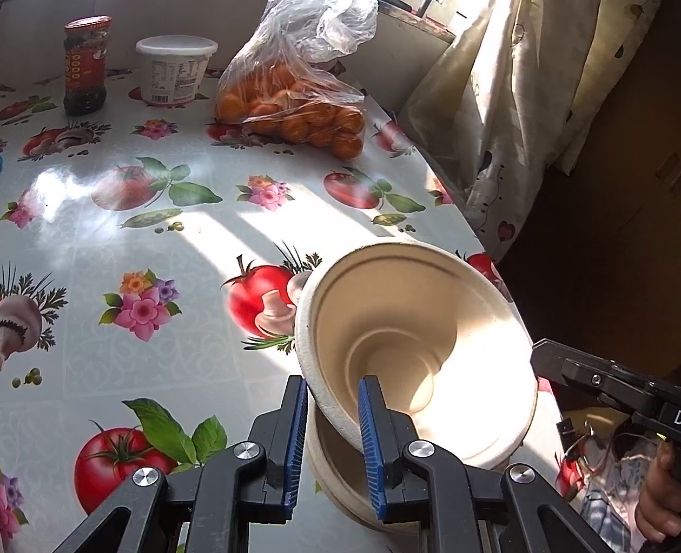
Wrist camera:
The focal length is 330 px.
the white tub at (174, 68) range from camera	13 in.
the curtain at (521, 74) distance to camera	17 in.
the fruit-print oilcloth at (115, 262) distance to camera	8 in.
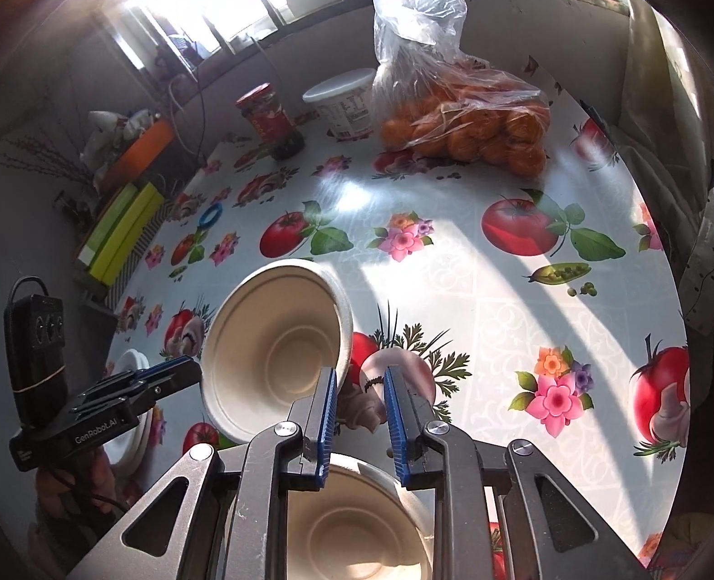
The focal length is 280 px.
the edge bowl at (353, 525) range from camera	5 in.
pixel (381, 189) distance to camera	11 in.
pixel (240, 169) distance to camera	20 in.
